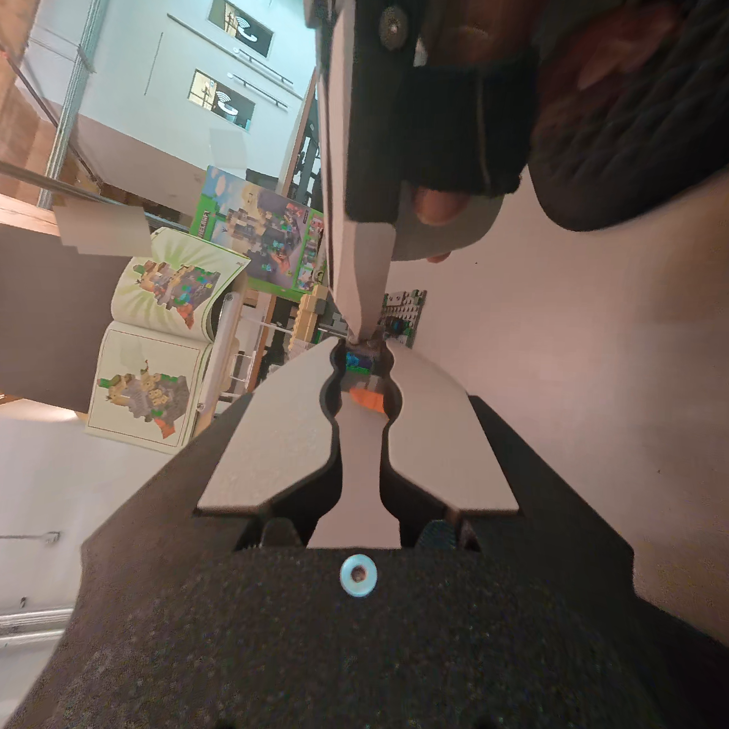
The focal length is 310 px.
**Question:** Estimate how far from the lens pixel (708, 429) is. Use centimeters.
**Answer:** ~11.6 cm.

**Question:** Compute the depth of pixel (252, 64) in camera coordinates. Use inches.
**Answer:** ~173.2 in.

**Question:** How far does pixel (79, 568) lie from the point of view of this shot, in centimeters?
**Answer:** ~383.3 cm.

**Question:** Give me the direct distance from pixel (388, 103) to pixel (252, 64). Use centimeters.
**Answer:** ~628.4 cm.

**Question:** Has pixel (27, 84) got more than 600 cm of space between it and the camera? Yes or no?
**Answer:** No.

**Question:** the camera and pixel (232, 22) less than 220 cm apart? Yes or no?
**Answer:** No.

